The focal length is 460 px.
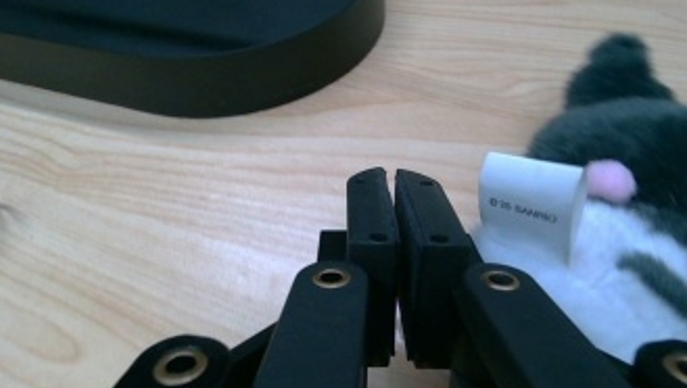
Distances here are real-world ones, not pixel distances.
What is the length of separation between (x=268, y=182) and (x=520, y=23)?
148 mm

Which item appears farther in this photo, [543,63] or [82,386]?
[543,63]

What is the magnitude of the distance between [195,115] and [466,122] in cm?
11.1

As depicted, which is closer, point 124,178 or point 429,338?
point 429,338

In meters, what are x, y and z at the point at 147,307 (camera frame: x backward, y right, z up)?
(-0.138, -0.059, -0.034)

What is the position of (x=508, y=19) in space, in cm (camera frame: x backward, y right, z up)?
(-22.0, 8.1, 8.6)

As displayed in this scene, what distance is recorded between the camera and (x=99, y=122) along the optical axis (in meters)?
0.20

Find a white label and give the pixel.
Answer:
[525, 197]

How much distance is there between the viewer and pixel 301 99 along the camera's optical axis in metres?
0.19

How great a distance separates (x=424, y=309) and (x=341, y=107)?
12.5 centimetres

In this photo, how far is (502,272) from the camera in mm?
73

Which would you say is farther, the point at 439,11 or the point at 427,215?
the point at 439,11

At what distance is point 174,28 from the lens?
237 mm

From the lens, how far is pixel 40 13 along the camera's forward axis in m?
0.26

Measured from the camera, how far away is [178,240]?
152mm

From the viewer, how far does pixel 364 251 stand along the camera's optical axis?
0.08 m

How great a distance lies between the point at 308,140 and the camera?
0.582 ft

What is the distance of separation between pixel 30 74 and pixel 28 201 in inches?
2.93
